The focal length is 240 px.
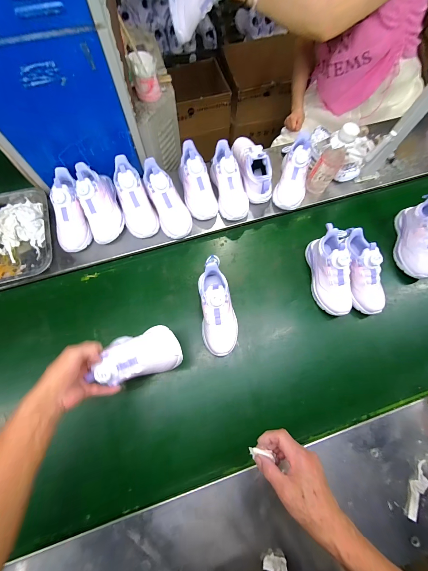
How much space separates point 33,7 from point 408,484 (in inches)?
42.91

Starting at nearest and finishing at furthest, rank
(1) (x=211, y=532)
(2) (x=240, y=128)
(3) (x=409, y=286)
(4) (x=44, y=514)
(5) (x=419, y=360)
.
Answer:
(1) (x=211, y=532) < (4) (x=44, y=514) < (5) (x=419, y=360) < (3) (x=409, y=286) < (2) (x=240, y=128)

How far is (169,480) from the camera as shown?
20.88 inches

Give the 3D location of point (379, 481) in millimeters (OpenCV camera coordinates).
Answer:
(350, 414, 512)

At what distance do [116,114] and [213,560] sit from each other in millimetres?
963

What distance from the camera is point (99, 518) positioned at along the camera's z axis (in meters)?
0.513

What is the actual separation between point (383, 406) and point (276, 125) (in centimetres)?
154.7

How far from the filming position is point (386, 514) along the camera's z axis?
49.1cm

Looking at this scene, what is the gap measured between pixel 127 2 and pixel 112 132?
1.251 metres

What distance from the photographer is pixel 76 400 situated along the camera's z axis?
1.304 feet

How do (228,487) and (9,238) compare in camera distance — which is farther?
(9,238)

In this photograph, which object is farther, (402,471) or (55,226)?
(55,226)

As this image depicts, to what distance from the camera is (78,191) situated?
60.0 centimetres

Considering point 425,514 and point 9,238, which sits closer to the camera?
point 425,514

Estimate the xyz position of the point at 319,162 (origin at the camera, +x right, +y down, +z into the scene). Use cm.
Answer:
(29.2, -33.9, 67.3)

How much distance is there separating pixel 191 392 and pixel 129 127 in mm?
665

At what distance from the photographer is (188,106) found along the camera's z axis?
128.6 cm

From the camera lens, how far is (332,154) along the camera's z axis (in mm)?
643

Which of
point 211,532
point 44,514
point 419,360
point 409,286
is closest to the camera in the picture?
point 211,532

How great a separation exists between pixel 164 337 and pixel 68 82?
53.6cm

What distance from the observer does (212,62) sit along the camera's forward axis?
1464 mm

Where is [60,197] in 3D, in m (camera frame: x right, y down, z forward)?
(-0.381, -0.217, 0.603)

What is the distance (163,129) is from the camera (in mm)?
693
